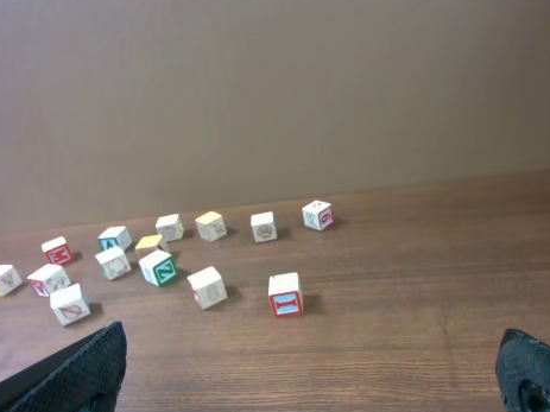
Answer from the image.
Q1. If the white cube @ (209, 290) were pulled directly toward the red-marked cube @ (56, 248), would it move to the left or right in the image?
A1. left

Q2. If you tore the picture into two strips with a vertical tear separating the white cube @ (209, 290) from the red-marked cube @ (56, 248), which strip would the red-marked cube @ (56, 248) be on, the right or left strip?
A2. left

